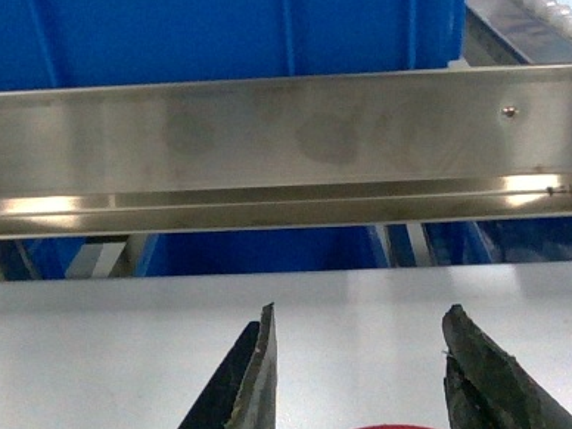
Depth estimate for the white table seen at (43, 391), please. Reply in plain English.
The z-distance from the camera to the white table seen at (43, 391) is 39 centimeters.
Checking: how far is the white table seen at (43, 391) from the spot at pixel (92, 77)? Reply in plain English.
Going straight from the white table seen at (43, 391) to the spot at pixel (92, 77) covers 21 centimeters.
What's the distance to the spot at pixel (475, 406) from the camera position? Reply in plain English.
The spot at pixel (475, 406) has a depth from the camera of 8 centimeters.
